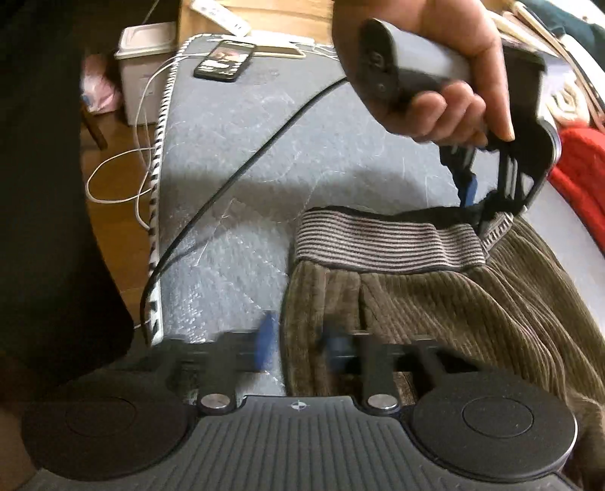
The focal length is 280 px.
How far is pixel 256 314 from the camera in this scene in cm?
20.0

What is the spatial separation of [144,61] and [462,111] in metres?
1.427

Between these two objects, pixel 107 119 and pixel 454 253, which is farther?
pixel 107 119

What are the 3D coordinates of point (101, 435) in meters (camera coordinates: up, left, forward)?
(-0.037, 0.041, 0.038)

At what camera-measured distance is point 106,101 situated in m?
1.118

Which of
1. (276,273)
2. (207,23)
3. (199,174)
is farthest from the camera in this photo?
(207,23)

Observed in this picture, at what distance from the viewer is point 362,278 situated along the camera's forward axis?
8.43 inches

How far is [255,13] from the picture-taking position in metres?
0.746

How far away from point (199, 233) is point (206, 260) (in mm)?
29

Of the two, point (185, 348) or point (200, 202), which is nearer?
point (185, 348)

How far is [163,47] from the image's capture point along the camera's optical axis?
91.0 cm

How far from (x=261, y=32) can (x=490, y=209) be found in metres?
0.964

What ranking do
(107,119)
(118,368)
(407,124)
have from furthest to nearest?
(107,119), (407,124), (118,368)

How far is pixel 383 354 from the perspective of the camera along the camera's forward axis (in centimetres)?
8.2

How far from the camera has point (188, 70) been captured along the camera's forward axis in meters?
0.468

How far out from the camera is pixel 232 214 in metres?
0.252

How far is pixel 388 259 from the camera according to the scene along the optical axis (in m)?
0.222

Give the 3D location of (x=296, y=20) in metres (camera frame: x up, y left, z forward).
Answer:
(0.850, 0.020, 0.768)

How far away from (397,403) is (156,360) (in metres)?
0.068

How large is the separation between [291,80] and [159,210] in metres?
0.416

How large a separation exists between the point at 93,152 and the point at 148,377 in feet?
5.109

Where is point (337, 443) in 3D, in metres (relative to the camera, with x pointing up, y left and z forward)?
(-0.036, -0.007, 0.045)

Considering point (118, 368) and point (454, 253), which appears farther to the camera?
point (454, 253)
